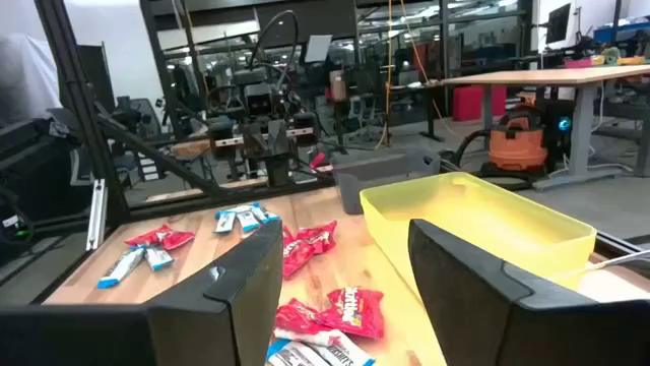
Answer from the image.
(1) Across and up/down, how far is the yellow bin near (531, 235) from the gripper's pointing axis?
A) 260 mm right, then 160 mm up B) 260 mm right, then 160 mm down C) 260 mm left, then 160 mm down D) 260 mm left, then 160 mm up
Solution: B
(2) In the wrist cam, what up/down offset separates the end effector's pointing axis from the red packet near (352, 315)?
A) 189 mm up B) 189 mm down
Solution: B
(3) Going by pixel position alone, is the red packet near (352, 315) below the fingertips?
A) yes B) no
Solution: A
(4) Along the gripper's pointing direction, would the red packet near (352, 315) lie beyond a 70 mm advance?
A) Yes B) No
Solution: A
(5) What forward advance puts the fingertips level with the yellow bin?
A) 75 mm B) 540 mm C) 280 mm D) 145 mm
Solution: C
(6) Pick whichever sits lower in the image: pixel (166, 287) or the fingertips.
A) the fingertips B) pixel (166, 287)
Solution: B
